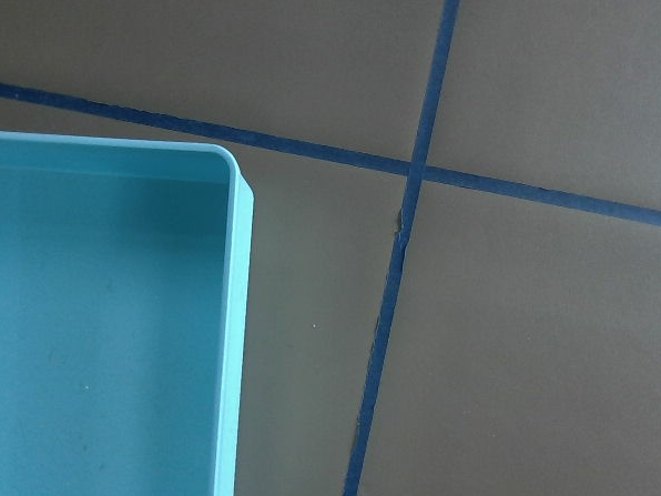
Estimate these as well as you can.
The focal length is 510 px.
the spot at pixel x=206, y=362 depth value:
363 mm
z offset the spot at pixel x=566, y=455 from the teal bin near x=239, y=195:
90 mm
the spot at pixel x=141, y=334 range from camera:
364 mm
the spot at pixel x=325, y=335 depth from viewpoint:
365 mm
